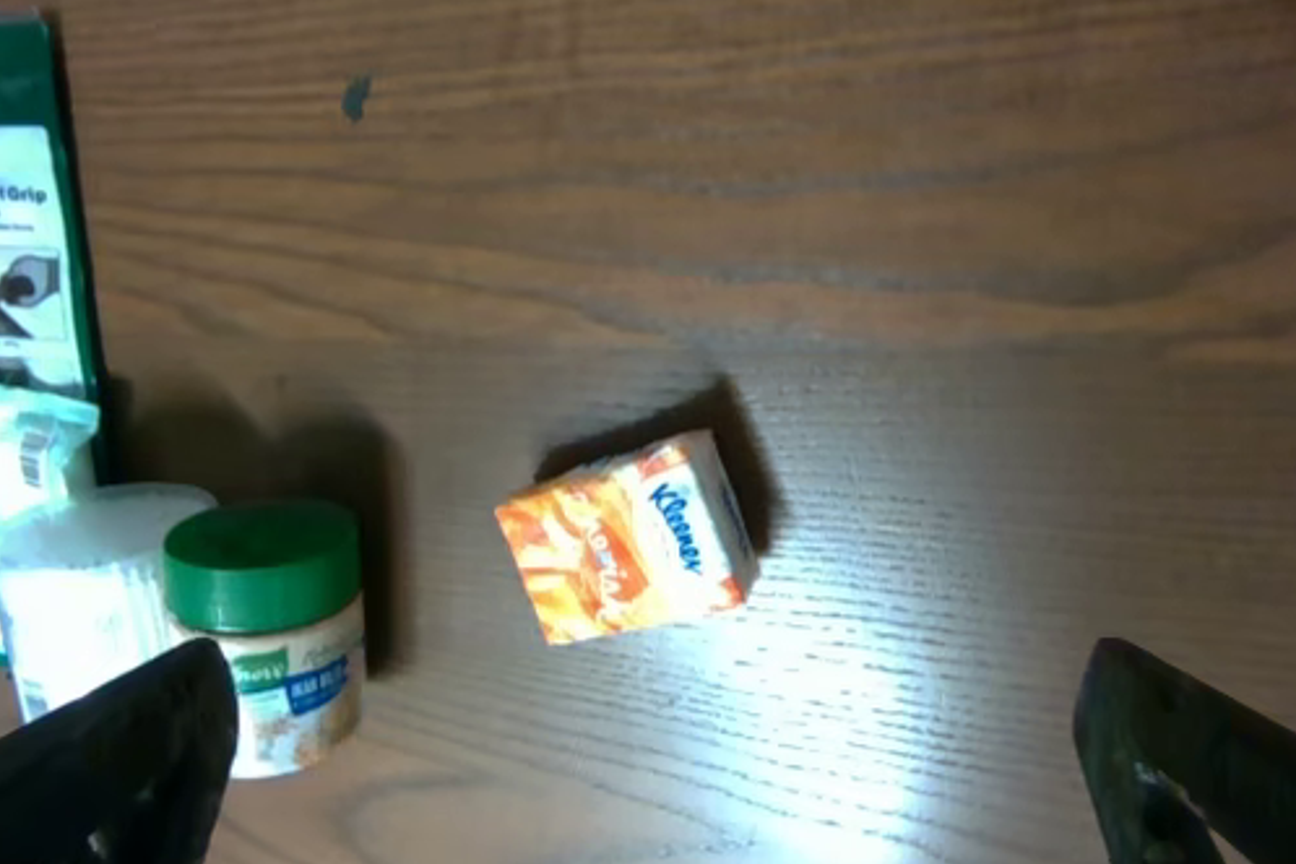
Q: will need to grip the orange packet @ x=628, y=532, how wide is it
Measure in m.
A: 0.051 meters.
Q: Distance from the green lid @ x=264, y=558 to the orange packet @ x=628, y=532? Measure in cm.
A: 12.7 centimeters.
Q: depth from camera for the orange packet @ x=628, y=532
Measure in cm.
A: 25.5 centimeters.
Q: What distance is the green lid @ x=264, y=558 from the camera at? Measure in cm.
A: 28.4 centimeters.
